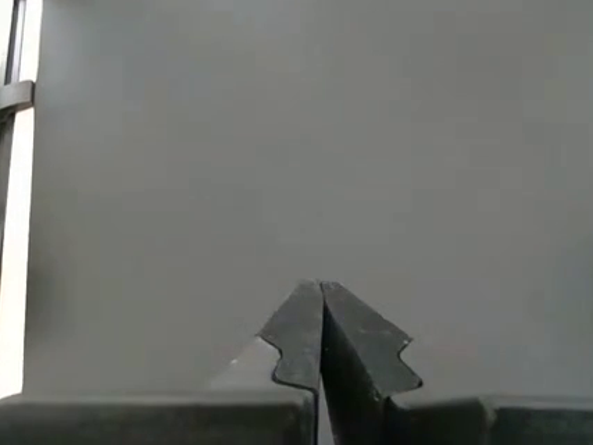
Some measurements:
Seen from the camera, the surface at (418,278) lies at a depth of eight inches.
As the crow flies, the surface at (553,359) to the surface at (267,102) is eight inches.
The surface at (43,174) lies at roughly eleven inches from the camera.
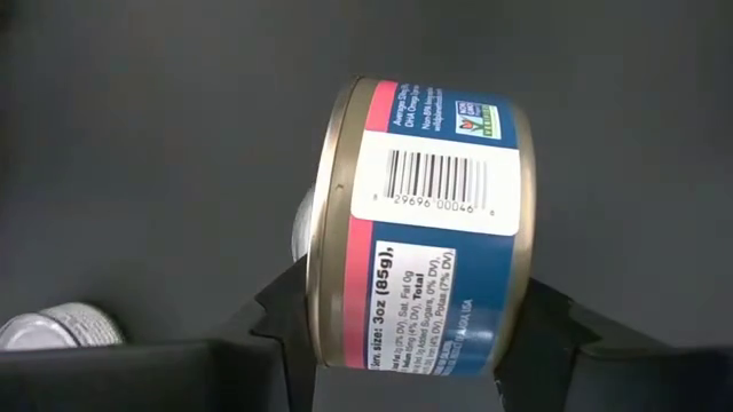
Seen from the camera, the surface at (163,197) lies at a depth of ten inches.
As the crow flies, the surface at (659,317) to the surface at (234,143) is ten inches.
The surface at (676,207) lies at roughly seven inches from the camera.
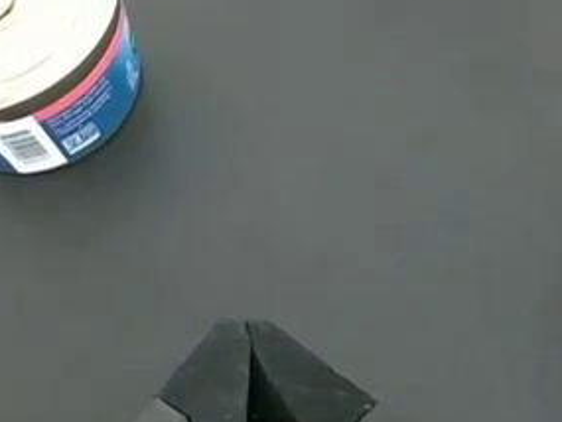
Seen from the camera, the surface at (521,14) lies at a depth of ten inches.
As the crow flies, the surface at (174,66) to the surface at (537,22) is five inches.
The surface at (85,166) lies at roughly nine inches from the camera.
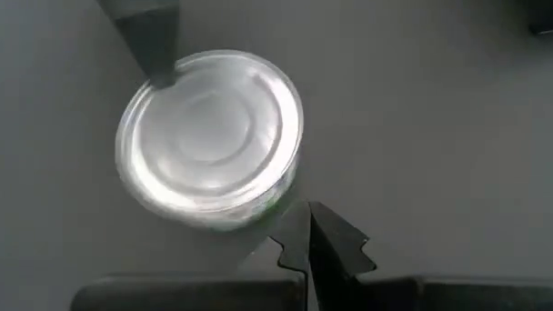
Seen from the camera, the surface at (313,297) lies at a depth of six inches.
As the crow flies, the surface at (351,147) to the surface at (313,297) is three inches.
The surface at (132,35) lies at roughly five inches from the camera.
